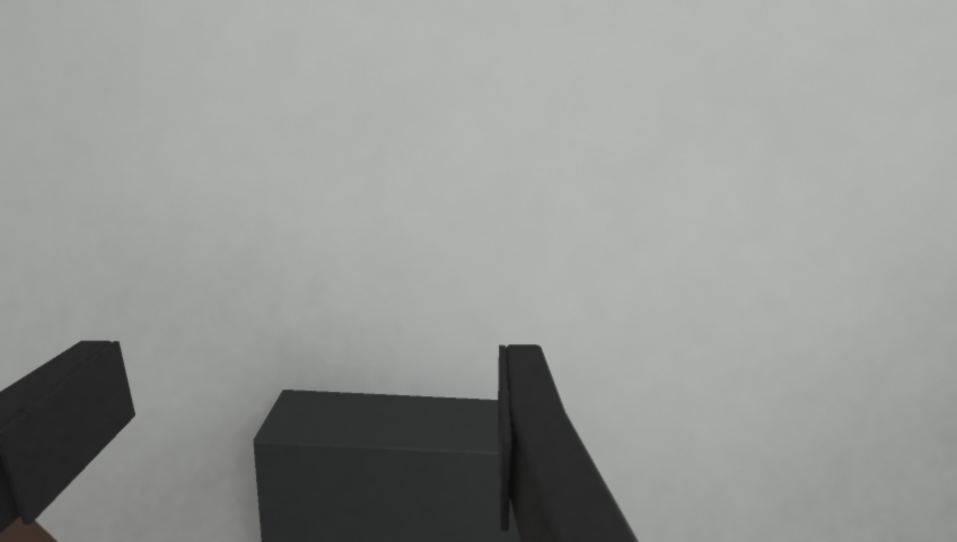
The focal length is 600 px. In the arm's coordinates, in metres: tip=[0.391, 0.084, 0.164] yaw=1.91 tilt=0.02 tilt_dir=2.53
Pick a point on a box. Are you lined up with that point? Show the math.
Box: at (379, 469)
Going straight down, the gripper lands at: (398, 213)
Gap right in the picture ≈ -0.006 m
Gap up in the picture ≈ -0.092 m
Picture right, in the arm's axes = (cos(yaw), sin(yaw)) = (cos(1.91), sin(1.91)) = (-0.333, 0.943)
Picture up, in the arm's axes = (-sin(yaw), cos(yaw)) = (-0.943, -0.333)
Move = gap right × picture right + gap up × picture up = -0.006 × (-0.333, 0.943) + (-0.092) × (-0.943, -0.333) = (0.089, 0.025) m
New position = tip + move = (0.391, 0.084) + (0.089, 0.025) = (0.480, 0.109) m
Length of the move = √(0.089² + 0.025²) = 0.092 m
Lined up (within 0.02 m)? 0.092 ≥ 0.02, so no
